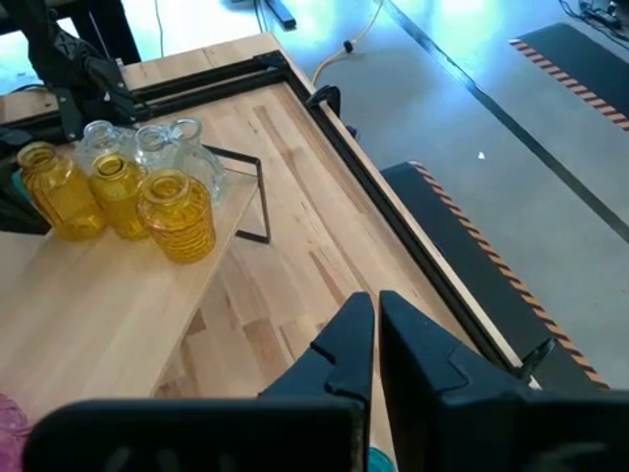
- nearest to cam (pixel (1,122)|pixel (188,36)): pixel (1,122)
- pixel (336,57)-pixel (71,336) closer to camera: pixel (71,336)
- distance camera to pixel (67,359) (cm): 42
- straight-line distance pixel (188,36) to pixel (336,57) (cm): 85
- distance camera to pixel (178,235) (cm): 43
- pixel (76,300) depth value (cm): 45
